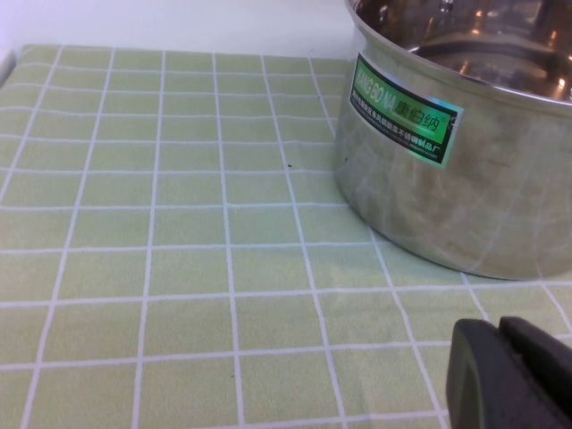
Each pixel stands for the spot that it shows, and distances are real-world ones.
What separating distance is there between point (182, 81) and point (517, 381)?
1.649 ft

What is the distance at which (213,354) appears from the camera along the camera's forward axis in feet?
0.963

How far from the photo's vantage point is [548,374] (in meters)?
0.089

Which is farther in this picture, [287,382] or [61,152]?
[61,152]

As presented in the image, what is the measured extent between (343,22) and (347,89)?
0.804ft

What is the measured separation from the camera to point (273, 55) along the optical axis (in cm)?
60.7

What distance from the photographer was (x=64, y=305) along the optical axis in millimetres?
310

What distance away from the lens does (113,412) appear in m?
0.263

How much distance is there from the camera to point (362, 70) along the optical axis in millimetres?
338

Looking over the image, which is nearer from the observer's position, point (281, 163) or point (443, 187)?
point (443, 187)

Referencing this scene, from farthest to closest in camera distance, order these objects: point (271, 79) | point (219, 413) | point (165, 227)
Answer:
1. point (271, 79)
2. point (165, 227)
3. point (219, 413)

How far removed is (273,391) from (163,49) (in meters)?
0.433

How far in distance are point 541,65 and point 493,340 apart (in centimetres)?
43.0

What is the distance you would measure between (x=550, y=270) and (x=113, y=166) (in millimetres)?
319

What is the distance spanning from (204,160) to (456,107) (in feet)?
0.711

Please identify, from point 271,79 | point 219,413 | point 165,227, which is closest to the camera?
point 219,413

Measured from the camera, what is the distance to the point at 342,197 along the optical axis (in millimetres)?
415

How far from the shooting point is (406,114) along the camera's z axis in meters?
0.312

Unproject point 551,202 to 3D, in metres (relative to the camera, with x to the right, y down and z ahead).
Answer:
(0.151, -0.011, 0.305)

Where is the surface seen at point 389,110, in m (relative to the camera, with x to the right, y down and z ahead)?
(0.063, -0.066, 0.322)

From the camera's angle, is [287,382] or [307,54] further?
[307,54]

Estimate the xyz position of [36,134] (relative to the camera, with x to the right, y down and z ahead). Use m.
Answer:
(-0.200, -0.071, 0.442)

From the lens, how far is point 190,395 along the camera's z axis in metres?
0.273
